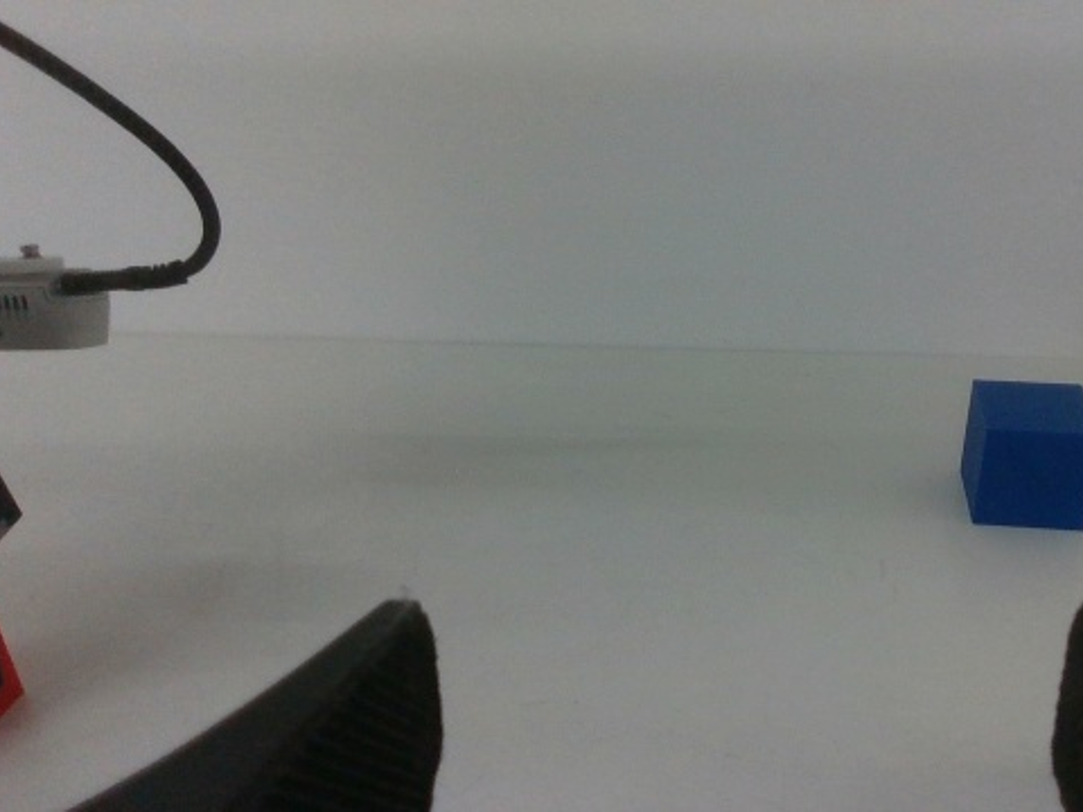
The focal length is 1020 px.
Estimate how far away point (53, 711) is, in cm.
35.7
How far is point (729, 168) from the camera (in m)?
0.609
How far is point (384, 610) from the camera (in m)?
0.111
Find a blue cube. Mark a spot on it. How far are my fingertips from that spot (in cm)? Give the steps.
Where the fingertips would meet: at (752, 675), depth ≈ 11.9 cm
Blue cube: at (1034, 427), depth ≈ 45.1 cm
Ahead = object depth − fingertip depth = 45.1 − 11.9 = 33.2 cm
Right of the fingertips ≈ 14.3 cm
Down from the fingertips ≈ -2.1 cm
Distance = √(ahead² + right² + down²) = √(33.2² + 14.3² + (-2.1)²) = 36.2 cm
